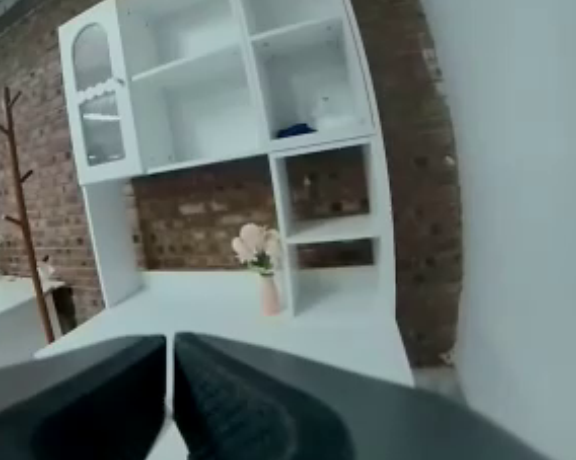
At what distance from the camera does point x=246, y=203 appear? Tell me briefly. The distance from the camera to point x=246, y=203 is 119.9 centimeters.
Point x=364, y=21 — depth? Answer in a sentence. The distance between the camera and point x=364, y=21 comes out to 99.9 centimeters.
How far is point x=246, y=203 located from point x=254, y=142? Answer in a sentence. A straight line from point x=246, y=203 to point x=254, y=142 would be 25.2 centimeters long.
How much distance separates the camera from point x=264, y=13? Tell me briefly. Point x=264, y=13 has a depth from the camera of 94.7 centimeters.
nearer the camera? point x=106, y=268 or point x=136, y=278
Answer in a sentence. Of point x=106, y=268 and point x=136, y=278, the shallower in depth is point x=106, y=268.
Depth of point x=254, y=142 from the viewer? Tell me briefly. The camera sees point x=254, y=142 at a depth of 105.7 centimeters.
